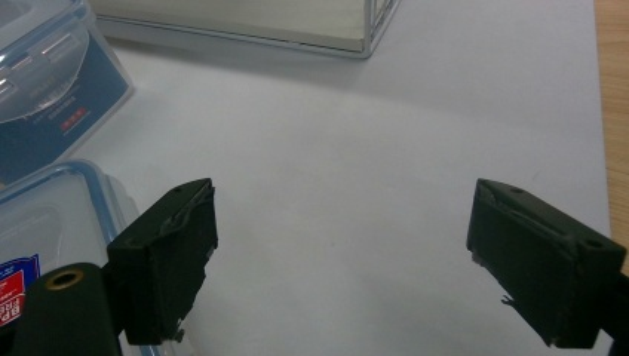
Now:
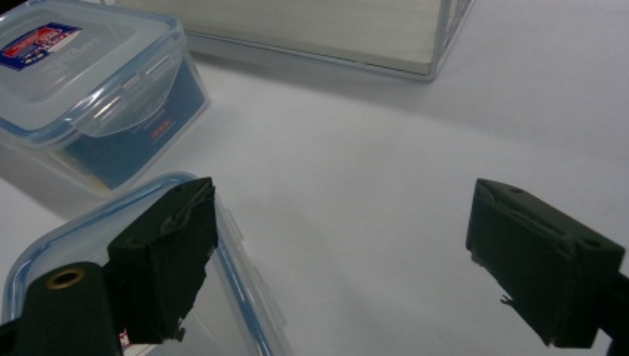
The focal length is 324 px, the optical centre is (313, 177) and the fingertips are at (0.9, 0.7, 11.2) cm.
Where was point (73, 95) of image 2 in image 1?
out of view
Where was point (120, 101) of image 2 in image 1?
[8, 85]
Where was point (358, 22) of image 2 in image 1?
[290, 2]
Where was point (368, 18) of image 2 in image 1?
out of view
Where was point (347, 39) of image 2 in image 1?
[279, 18]
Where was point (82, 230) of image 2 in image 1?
out of view
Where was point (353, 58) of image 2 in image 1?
[286, 38]
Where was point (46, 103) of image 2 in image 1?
out of view
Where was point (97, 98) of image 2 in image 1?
out of view
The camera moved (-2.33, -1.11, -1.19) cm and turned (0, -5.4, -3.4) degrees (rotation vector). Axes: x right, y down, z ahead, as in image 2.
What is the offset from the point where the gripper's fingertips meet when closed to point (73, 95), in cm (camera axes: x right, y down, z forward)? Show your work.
Match in image 1: out of view, so can't triangulate
Depth by eye: about 18.7 cm
Right of the camera: about -14.0 cm
Down from the camera: about -4.8 cm
Offset = (right, down, depth) - fingertips = (-14.0, -4.8, 18.7) - (0.9, 0.7, 11.2) = (-14.9, -5.5, 7.5) cm
Between the fingers? no
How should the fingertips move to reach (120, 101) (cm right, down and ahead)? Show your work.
Match in image 1: (8, 85)
Lens distortion: small
With the camera's turn undone = (8, 85) rotated by (0, 5.4, 3.4) degrees = (66, 76)
Shift in x = 66 - 120 = -54 px
Pixels from centre = 66 - 313 = -247 px
Depth = (focal length * move right - pixels from centre * move ahead) / shift = (324 * (-2.33) - (-247) * (-1.19)) / (-54) = (-754.92 - 293.93) / (-54) = -1048.85 / (-54) = 19.4 cm
Right of the camera: about -11.7 cm
Down from the camera: about -4.6 cm
Offset = (right, down, depth) - fingertips = (-11.7, -4.6, 19.4) - (0.9, 0.7, 11.2) = (-12.6, -5.3, 8.2) cm
Between the fingers? no
